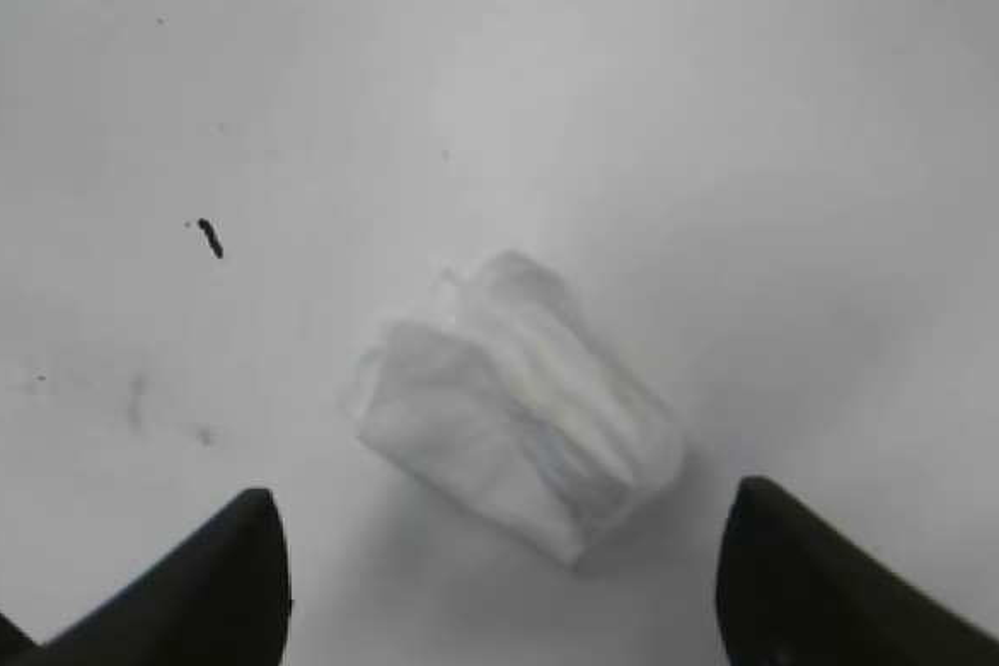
> Approach-axis distance from fingertips to the white waste paper wad, please. Use a full sentence.
The fingertips would come level with the white waste paper wad after a forward move of 58 mm.
